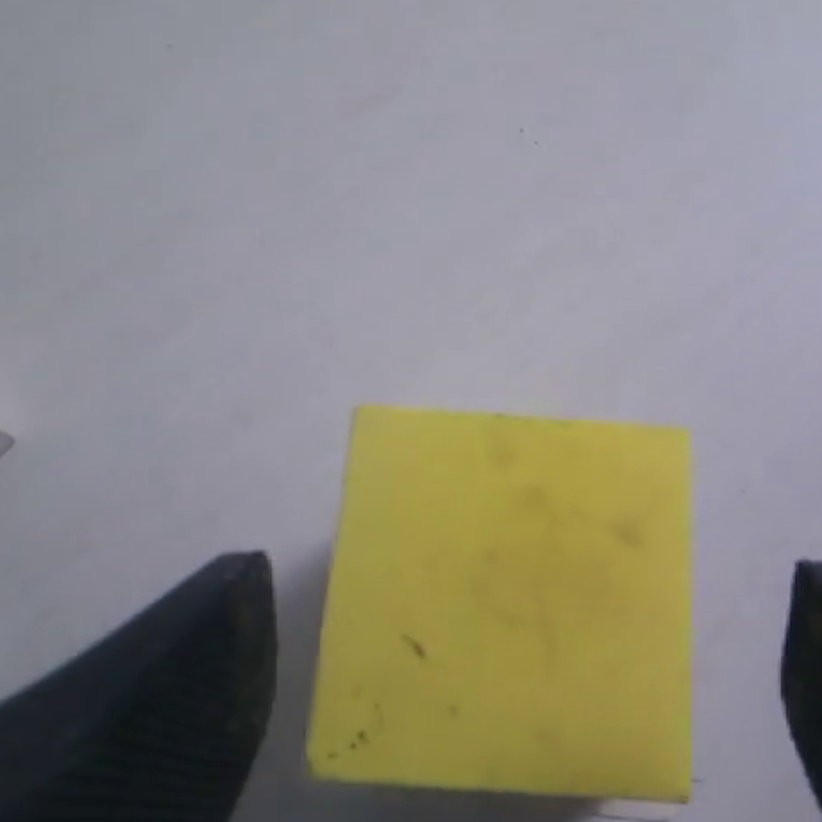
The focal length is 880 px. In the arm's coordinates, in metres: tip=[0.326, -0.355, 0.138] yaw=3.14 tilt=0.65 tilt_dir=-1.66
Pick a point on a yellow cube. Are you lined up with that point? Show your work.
Yellow cube: at (508, 640)
Spot straight below the gripper: (532, 626)
Offset right in the picture ~ -0.004 m
Offset up in the picture ~ -0.002 m
Picture right, in the arm's axes = (cos(yaw), sin(yaw)) = (cos(3.14), sin(3.14)) = (-1.000, 0.002)
Picture up, in the arm's axes = (-sin(yaw), cos(yaw)) = (-0.002, -1.000)
Move = offset right * picture right + offset up * picture up = -0.004 * (-1.000, 0.002) + (-0.002) * (-0.002, -1.000) = (0.004, 0.002) m
New position = tip + move = (0.326, -0.355) + (0.004, 0.002) = (0.330, -0.353) m
Length of the move = sqrt(0.004**2 + 0.002**2) = 0.004 m
Lined up (within 0.02 m)? 0.004 < 0.02, so yes
